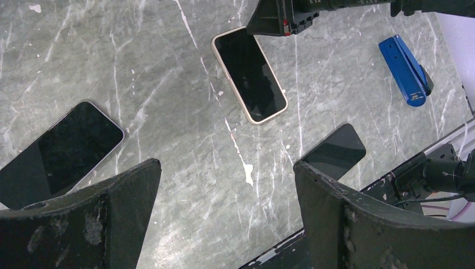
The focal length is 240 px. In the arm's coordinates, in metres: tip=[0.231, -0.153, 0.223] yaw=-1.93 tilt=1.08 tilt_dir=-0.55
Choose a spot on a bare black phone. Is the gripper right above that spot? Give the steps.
Bare black phone: at (56, 161)
Going straight down, the gripper lands at: (182, 169)
Gap right in the image ≈ -0.151 m
Gap up in the image ≈ 0.007 m
Image right, in the arm's axes = (cos(yaw), sin(yaw)) = (cos(-1.93), sin(-1.93)) = (-0.352, -0.936)
Image up, in the arm's axes = (-sin(yaw), cos(yaw)) = (0.936, -0.352)
Move = gap right * image right + gap up * image up = -0.151 * (-0.352, -0.936) + 0.007 * (0.936, -0.352) = (0.060, 0.139) m
Target = tip + move = (0.231, -0.153) + (0.060, 0.139) = (0.291, -0.014) m
Distance to move = sqrt(0.060^2 + 0.139^2) = 0.151 m
Lined up (within 0.02 m)? 0.151 >= 0.02, so no
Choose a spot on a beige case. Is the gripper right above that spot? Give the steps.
Beige case: at (252, 121)
Going straight down, the gripper lands at: (182, 169)
Gap right in the image ≈ 0.105 m
Gap up in the image ≈ 0.077 m
Image right, in the arm's axes = (cos(yaw), sin(yaw)) = (cos(-1.93), sin(-1.93)) = (-0.352, -0.936)
Image up, in the arm's axes = (-sin(yaw), cos(yaw)) = (0.936, -0.352)
Move = gap right * image right + gap up * image up = 0.105 * (-0.352, -0.936) + 0.077 * (0.936, -0.352) = (0.035, -0.125) m
Target = tip + move = (0.231, -0.153) + (0.035, -0.125) = (0.266, -0.278) m
Distance to move = sqrt(0.035^2 + (-0.125)^2) = 0.130 m
Lined up (within 0.02 m)? 0.130 >= 0.02, so no
